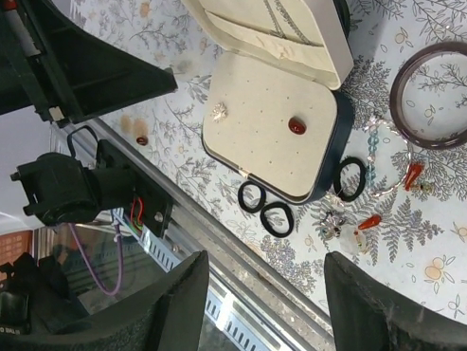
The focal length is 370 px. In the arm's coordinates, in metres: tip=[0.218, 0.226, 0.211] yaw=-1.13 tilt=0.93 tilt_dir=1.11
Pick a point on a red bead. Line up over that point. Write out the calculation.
Red bead: at (297, 126)
Where the gripper would land: (427, 196)
Offset right in the image ≈ -0.102 m
Offset up in the image ≈ 0.056 m
Image right, in the arm's axes = (cos(yaw), sin(yaw)) = (cos(-1.13), sin(-1.13)) = (0.427, -0.904)
Image up, in the arm's axes = (-sin(yaw), cos(yaw)) = (0.904, 0.427)
Move = offset right · image right + offset up · image up = -0.102 · (0.427, -0.904) + 0.056 · (0.904, 0.427) = (0.007, 0.116) m
New position = tip + move = (0.218, 0.226) + (0.007, 0.116) = (0.225, 0.342) m
Length of the move = √(0.007² + 0.116²) = 0.116 m
Lined up to begin with (within 0.02 m)? 0.116 ≥ 0.02, so no
